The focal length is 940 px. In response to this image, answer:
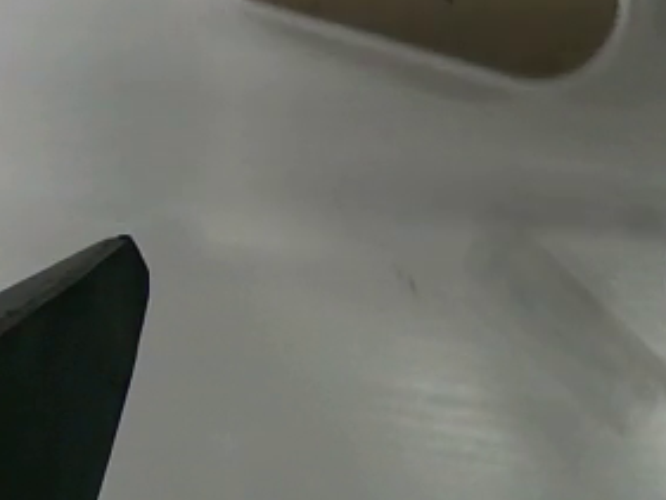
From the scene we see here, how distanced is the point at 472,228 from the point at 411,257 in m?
0.013

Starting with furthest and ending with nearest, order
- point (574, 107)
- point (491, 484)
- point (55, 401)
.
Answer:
point (491, 484), point (574, 107), point (55, 401)

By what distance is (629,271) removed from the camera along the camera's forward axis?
6.98 inches

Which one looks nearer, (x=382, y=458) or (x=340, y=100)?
(x=340, y=100)

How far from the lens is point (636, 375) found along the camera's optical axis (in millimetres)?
183

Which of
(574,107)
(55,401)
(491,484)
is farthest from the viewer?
(491,484)

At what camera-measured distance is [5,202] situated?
7.66 inches

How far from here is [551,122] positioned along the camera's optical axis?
171mm

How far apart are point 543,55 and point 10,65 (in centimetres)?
10.7

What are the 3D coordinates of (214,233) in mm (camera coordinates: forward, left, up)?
(189, 23, 4)

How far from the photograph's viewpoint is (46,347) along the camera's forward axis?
0.120 metres

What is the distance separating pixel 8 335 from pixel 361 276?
87 millimetres

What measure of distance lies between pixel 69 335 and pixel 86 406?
1.2 cm

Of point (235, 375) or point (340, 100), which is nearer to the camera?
point (340, 100)

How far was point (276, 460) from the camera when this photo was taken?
7.95 inches

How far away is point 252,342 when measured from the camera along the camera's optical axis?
0.640 feet

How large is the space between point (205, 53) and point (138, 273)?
48 mm

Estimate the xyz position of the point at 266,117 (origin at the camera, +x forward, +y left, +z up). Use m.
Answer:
(0.180, 0.012, 0.026)

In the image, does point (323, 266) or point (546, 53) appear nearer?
point (546, 53)

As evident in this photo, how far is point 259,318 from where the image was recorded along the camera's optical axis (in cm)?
19.3

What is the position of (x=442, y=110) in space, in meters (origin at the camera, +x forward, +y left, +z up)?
(0.174, -0.021, 0.026)

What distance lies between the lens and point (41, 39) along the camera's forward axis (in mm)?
183

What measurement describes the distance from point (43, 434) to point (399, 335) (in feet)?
0.275
